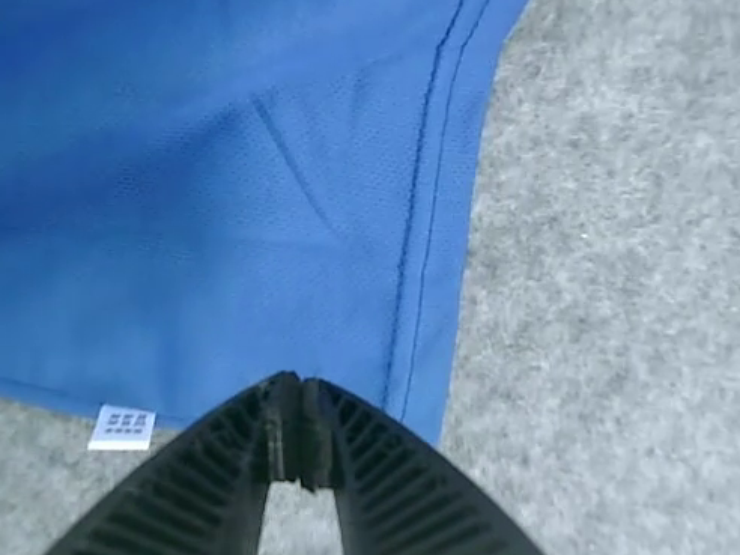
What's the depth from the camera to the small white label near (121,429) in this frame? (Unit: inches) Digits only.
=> 7.4
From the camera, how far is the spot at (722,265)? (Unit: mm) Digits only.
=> 182
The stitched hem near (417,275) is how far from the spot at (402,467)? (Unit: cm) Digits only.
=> 8.6
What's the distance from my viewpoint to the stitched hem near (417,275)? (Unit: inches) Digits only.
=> 7.2
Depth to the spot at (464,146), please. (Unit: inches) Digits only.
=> 6.9
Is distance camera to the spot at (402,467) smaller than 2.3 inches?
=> no
